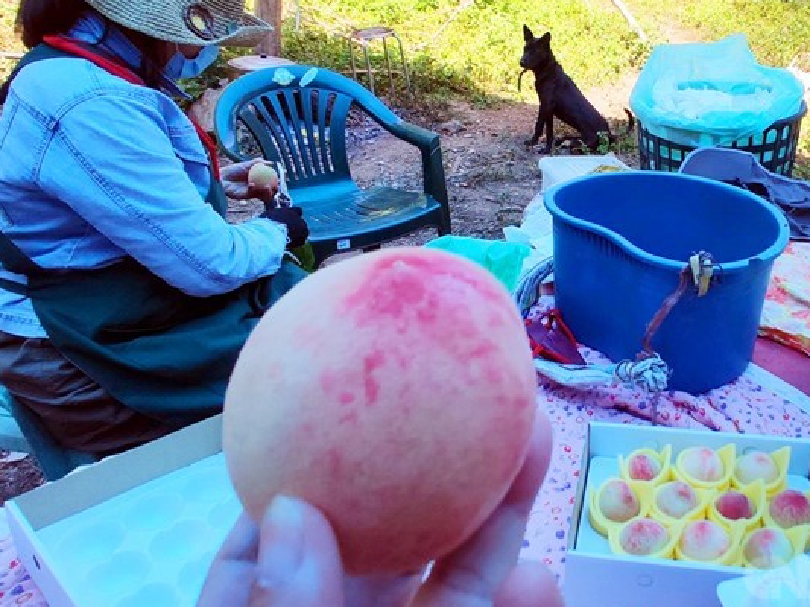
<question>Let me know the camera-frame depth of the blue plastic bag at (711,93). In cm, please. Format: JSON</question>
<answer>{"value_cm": 230.1}</answer>
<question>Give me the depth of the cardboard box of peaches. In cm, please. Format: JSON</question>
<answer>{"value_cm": 110.7}</answer>
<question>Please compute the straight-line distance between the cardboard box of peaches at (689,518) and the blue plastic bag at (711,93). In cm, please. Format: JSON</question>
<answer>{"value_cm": 146.6}</answer>
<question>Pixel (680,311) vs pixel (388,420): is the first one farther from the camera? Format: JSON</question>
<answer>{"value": true}</answer>
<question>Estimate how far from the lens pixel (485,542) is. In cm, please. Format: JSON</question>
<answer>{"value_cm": 80.2}</answer>
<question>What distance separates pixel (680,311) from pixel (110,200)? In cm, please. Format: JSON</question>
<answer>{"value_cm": 85.6}</answer>
